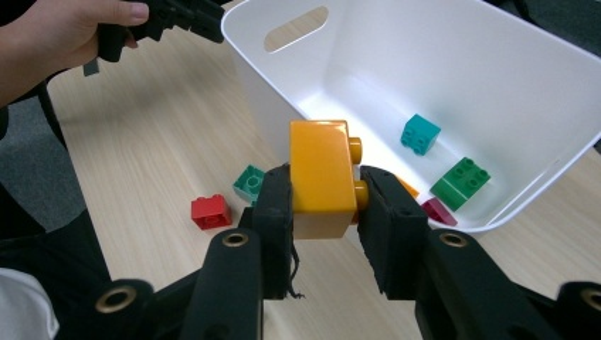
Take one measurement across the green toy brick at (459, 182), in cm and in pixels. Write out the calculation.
Physical span ≈ 3.0 cm
Edges: (449, 172), (472, 195)
Span in the image = √((472 − 449)² + (195 − 172)²) = 33 px
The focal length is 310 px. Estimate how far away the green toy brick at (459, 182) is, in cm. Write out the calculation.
Distance from the camera = focal length × physical span / span in the image = 310 × 3.0 / 33 = 28.2 cm
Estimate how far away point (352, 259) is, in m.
0.290
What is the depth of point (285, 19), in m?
0.301
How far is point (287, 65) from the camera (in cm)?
34.3
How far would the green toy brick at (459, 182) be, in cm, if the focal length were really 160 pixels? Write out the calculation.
Distance from the camera = focal length × physical span / span in the image = 160 × 3.0 / 33 = 14.5 cm
